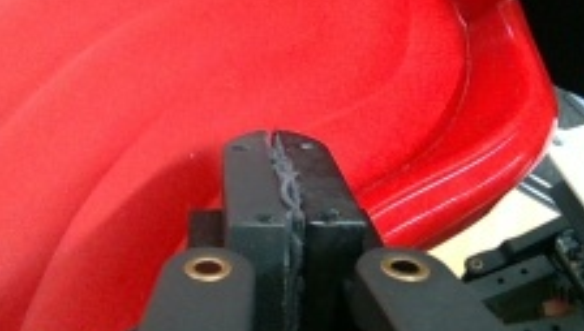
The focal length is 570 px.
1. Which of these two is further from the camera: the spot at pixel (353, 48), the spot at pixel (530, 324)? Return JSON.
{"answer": "spot at pixel (530, 324)"}
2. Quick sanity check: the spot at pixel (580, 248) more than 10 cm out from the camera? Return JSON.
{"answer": true}
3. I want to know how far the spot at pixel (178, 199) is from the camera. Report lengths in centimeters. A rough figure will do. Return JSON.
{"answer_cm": 10}
